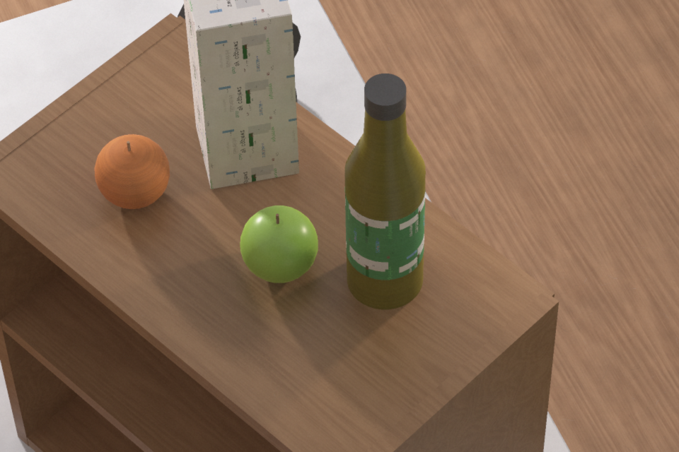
The segment joining the bottle at pixel column 385, row 202 and the box at pixel column 243, row 88 has a length of 17 cm.
Checking the bottle at pixel column 385, row 202 against pixel column 53, row 416, the farther from the camera turns out to be pixel column 53, row 416.
Along the camera's viewing axis, the box at pixel column 243, row 88 is 185 cm out.
